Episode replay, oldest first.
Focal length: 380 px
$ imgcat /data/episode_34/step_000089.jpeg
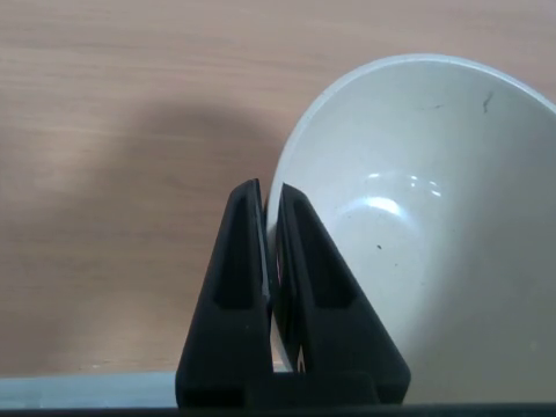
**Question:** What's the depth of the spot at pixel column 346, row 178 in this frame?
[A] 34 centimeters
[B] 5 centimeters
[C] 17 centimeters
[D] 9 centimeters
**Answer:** [C]

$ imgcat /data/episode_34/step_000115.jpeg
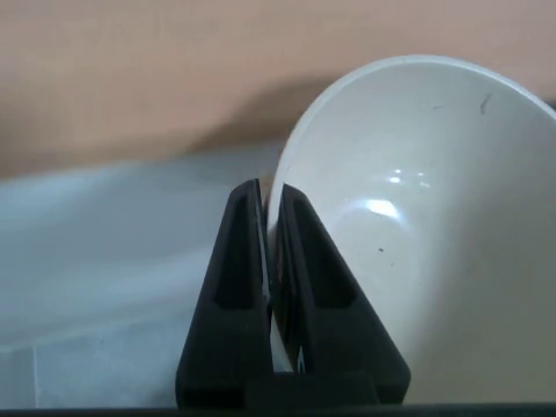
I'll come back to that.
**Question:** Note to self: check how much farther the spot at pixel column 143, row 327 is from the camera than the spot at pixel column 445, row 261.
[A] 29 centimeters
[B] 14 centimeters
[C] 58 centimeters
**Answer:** [C]

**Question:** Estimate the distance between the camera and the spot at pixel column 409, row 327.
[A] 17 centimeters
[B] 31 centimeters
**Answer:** [A]

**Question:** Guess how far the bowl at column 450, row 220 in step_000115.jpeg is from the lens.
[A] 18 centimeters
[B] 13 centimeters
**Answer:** [A]

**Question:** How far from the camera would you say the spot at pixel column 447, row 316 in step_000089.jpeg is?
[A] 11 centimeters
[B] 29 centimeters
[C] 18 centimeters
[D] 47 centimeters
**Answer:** [C]

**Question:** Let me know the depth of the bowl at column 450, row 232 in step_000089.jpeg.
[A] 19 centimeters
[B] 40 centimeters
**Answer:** [A]

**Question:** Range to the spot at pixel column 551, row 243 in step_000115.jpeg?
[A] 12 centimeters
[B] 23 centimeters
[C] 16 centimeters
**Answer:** [C]

